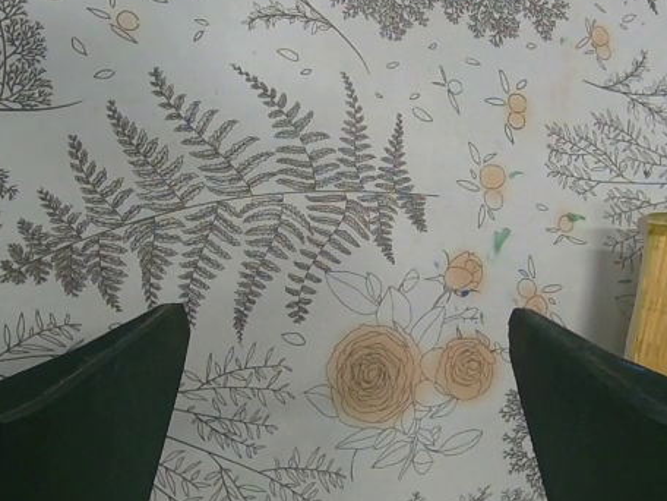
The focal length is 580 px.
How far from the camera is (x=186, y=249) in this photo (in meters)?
0.207

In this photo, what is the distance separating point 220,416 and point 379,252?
0.283ft

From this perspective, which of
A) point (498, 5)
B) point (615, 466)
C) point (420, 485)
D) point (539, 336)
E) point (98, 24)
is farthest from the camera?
point (498, 5)

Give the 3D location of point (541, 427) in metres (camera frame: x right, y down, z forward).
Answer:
(0.045, 0.038, 0.121)

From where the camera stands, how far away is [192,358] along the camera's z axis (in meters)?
0.206

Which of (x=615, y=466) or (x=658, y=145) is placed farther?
(x=658, y=145)

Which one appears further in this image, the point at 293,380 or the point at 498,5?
the point at 498,5

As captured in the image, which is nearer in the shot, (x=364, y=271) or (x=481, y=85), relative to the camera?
(x=364, y=271)

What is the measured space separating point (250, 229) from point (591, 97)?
0.173 m

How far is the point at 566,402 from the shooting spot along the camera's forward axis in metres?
0.106

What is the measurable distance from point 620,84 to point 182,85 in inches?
8.04

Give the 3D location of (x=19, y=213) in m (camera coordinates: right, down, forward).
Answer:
(-0.104, -0.012, 0.192)

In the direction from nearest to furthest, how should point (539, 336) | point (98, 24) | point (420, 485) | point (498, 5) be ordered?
point (539, 336) < point (98, 24) < point (420, 485) < point (498, 5)

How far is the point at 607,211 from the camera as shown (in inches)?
10.42

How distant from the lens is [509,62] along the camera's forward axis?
0.830ft

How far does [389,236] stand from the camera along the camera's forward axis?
0.231 meters

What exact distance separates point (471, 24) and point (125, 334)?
20.1 centimetres

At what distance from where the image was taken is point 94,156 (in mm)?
200

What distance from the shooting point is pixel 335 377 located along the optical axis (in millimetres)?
221

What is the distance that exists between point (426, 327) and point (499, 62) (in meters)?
0.121

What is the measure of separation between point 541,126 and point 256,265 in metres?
0.143

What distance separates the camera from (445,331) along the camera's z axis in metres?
0.236

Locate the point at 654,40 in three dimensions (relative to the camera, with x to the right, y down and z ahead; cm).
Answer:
(16.0, -10.5, 28.0)
